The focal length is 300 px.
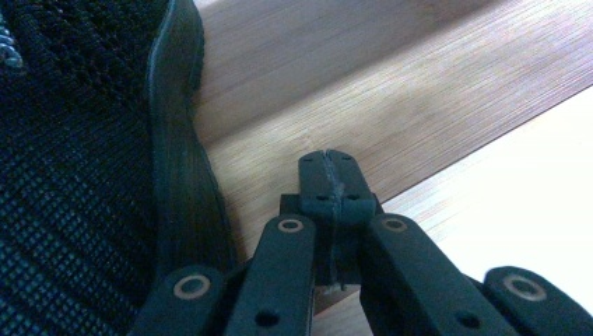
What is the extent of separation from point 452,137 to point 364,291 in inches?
2.92

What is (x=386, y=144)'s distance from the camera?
12.1 cm

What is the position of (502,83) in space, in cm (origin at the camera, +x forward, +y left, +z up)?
(12.6, -8.7, 3.6)

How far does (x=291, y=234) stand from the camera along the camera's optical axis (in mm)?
68

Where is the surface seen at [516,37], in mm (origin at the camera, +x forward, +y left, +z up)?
(136, -100, 60)

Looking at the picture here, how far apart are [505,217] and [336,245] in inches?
2.66

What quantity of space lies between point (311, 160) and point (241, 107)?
0.200 ft

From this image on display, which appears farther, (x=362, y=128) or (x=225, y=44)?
(x=225, y=44)

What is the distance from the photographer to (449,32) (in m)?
0.143

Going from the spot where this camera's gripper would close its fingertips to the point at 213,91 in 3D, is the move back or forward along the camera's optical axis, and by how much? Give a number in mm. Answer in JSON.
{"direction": "forward", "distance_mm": 35}

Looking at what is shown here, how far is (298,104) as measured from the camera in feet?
0.450

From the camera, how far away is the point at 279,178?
121 millimetres

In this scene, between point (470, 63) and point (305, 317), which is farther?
point (470, 63)

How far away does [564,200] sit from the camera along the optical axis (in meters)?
0.105

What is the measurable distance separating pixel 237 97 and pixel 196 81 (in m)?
0.024

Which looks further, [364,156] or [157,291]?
[364,156]

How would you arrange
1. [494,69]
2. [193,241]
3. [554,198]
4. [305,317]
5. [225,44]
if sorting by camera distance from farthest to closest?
[225,44] > [494,69] > [554,198] > [193,241] > [305,317]

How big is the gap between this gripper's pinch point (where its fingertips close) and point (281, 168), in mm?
20

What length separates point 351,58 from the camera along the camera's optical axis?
0.145m

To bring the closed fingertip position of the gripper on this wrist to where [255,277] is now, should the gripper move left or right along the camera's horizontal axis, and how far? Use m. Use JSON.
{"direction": "left", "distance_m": 0.017}

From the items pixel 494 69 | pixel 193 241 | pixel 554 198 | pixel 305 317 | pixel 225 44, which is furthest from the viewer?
pixel 225 44

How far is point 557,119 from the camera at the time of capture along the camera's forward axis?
0.117 meters

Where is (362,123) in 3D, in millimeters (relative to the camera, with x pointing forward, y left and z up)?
(127, -28, 19)

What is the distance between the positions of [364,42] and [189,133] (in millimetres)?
95

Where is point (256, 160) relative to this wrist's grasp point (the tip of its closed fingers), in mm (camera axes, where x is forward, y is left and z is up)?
(13, 26, 11)

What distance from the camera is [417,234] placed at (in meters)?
0.067

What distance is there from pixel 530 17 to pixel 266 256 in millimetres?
165
